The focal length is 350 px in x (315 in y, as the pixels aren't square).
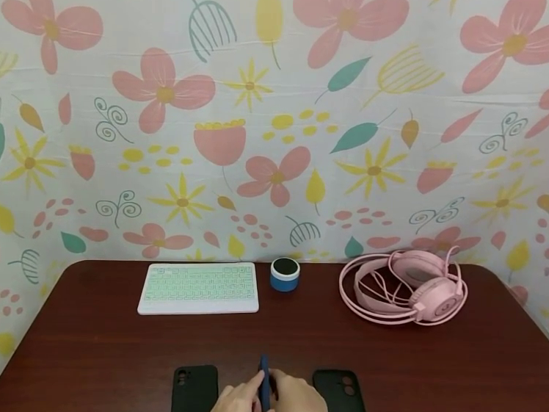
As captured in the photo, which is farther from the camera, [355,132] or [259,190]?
[259,190]

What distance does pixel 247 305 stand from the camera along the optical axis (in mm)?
718

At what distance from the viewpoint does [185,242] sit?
76.8cm

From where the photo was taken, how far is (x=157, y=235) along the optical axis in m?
0.745

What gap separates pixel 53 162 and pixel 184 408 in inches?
20.74

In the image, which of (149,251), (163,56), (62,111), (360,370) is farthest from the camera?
(149,251)

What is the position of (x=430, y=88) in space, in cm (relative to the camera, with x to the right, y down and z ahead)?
(22.6, -19.1, 53.3)

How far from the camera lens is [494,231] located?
2.634 ft

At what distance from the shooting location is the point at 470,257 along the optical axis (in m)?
0.873

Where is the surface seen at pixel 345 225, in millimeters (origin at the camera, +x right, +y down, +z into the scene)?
(149, 47, 752)

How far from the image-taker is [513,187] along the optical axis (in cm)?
71.3

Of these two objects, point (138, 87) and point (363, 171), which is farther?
point (363, 171)

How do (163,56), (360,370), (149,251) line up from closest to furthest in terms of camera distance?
(163,56) < (360,370) < (149,251)

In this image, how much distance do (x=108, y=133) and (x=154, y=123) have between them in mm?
84

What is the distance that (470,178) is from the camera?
2.168 feet

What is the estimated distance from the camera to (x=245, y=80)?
511mm

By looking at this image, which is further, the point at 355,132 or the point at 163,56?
the point at 355,132

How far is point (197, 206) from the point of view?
2.246ft

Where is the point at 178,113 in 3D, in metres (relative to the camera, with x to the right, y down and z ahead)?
(-0.154, -0.163, 0.546)

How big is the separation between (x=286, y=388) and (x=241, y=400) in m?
0.086

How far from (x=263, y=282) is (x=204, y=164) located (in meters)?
0.345

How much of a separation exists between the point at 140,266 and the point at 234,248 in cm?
23.3

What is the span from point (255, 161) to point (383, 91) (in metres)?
0.235
